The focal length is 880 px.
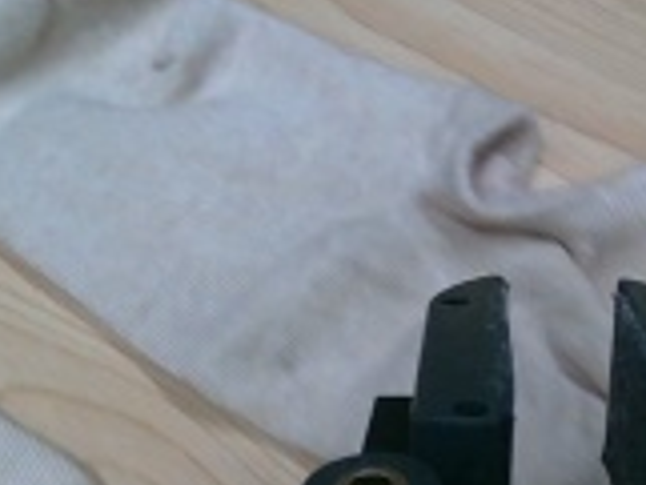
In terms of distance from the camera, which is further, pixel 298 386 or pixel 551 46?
pixel 551 46

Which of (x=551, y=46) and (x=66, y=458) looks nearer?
(x=66, y=458)

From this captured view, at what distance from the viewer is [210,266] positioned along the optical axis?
0.170 metres

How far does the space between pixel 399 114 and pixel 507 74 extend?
0.026m

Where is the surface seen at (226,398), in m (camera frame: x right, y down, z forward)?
(-0.016, 0.027, 0.152)

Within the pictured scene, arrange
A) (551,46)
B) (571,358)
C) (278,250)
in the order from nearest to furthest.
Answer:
(571,358) → (278,250) → (551,46)

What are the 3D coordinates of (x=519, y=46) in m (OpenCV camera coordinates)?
(0.045, -0.044, 0.197)

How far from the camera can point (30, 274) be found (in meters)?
0.176

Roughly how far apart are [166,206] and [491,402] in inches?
4.62

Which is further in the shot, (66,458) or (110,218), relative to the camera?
(110,218)

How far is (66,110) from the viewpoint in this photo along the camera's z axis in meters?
0.203

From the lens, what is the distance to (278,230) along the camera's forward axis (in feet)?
0.568

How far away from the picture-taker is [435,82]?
0.193 meters

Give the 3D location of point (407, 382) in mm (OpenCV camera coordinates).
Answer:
(14, 24, 147)

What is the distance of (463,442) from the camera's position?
7.2 centimetres

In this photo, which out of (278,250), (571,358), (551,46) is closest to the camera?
(571,358)

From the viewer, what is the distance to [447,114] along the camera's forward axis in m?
0.185

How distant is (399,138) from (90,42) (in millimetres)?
79

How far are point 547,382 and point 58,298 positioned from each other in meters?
0.092

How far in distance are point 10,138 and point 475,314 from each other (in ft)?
0.451

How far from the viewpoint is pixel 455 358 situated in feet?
0.273

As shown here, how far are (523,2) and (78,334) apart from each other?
4.84 inches

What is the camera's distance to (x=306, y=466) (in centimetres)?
14.2
